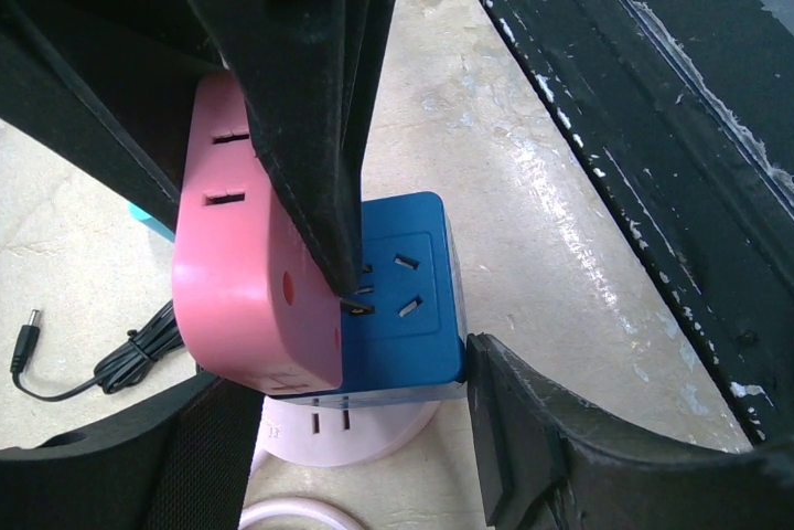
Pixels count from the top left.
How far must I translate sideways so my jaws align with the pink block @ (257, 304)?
Left: 0.014 m.
